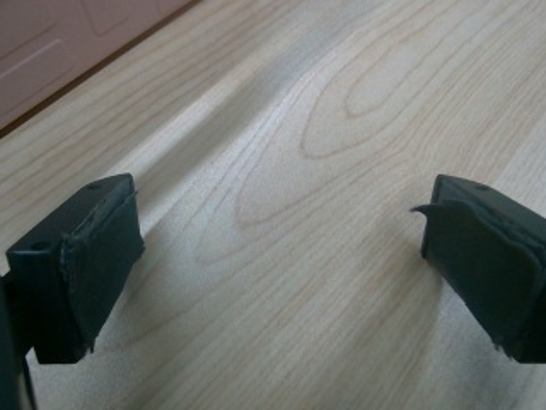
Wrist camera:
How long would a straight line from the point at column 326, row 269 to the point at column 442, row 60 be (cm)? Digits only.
9.0

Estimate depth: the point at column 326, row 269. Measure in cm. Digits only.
10.0

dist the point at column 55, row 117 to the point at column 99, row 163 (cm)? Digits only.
2.4

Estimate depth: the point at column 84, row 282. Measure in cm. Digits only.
6.6

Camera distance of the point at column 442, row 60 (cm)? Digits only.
13.5

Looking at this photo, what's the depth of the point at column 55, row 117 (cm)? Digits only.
11.5

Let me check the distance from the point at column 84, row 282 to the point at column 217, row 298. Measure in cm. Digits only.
3.7

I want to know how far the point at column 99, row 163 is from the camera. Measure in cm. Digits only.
10.9

